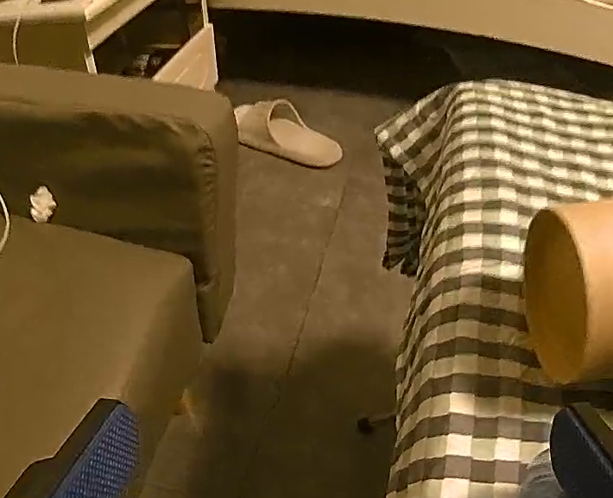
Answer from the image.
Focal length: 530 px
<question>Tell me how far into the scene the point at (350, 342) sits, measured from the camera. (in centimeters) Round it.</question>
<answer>About 83 cm</answer>
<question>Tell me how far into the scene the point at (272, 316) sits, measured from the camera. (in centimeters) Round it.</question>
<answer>About 86 cm</answer>
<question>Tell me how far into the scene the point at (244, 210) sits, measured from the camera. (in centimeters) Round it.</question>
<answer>About 103 cm</answer>
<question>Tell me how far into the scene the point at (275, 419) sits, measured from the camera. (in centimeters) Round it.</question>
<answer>About 74 cm</answer>
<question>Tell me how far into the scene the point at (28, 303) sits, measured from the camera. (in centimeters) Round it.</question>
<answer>About 49 cm</answer>
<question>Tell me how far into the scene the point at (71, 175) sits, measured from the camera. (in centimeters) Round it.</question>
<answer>About 54 cm</answer>
